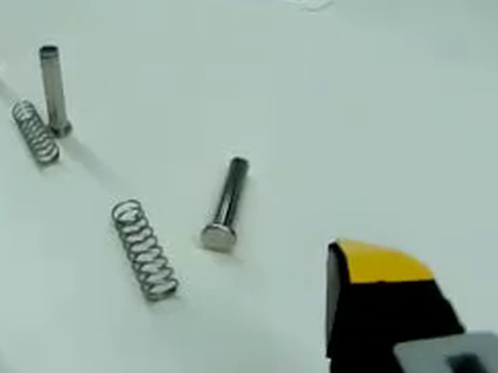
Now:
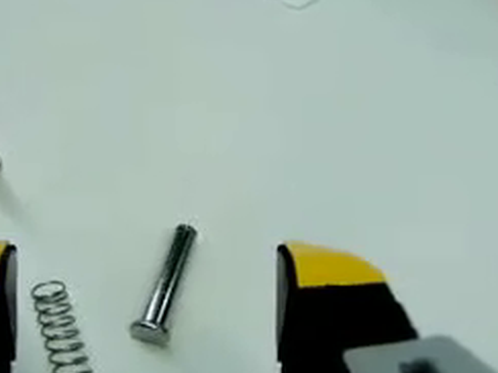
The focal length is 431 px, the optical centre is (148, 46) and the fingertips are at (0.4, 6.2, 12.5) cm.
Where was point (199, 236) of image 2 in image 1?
[251, 170]
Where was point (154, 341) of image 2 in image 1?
[222, 248]
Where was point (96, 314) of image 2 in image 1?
[171, 232]
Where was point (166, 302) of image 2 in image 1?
[231, 206]
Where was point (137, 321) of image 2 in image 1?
[208, 225]
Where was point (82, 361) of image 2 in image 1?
[164, 269]
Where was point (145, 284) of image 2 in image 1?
[211, 202]
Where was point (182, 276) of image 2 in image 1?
[241, 193]
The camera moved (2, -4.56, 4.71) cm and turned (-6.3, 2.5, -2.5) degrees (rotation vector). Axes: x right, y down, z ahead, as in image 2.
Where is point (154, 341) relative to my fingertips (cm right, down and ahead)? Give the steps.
Same point in image 1: (222, 248)
Lens distortion: too large to triangulate
Depth by eye ≈ 14.5 cm
Right of the camera ≈ 0.2 cm
Down from the camera ≈ 12.0 cm
Offset = (right, down, depth) - fingertips = (0.2, 12.0, 14.5) - (0.4, 6.2, 12.5) = (-0.2, 5.8, 2.0) cm
If I closed now, would that point be between the fingertips? no
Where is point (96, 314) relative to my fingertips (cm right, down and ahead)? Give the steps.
Same point in image 1: (171, 232)
Lens distortion: too large to triangulate
Depth by eye ≈ 15.5 cm
Right of the camera ≈ -2.2 cm
Down from the camera ≈ 11.3 cm
Offset = (right, down, depth) - fingertips = (-2.2, 11.3, 15.5) - (0.4, 6.2, 12.5) = (-2.6, 5.1, 3.0) cm
If I closed now, would that point be between the fingertips? no
